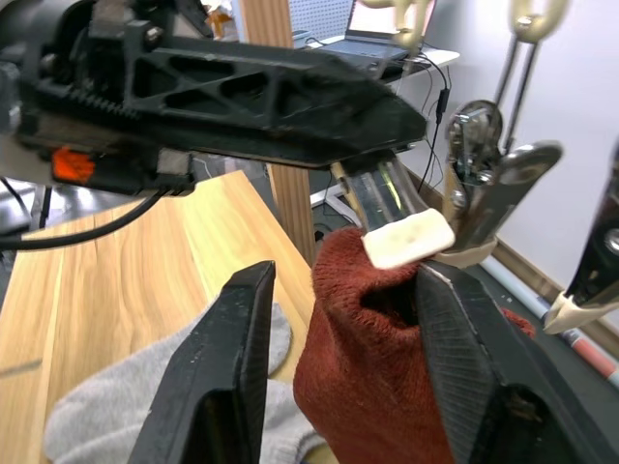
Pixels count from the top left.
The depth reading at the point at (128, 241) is 17.3 inches.
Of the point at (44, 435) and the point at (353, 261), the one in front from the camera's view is the point at (353, 261).
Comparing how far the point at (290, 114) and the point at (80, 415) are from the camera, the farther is the point at (80, 415).
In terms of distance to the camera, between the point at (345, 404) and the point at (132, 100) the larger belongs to the point at (345, 404).
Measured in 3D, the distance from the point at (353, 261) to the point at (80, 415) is 10.2 inches.
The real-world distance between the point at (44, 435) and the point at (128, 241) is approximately 8.8 inches.
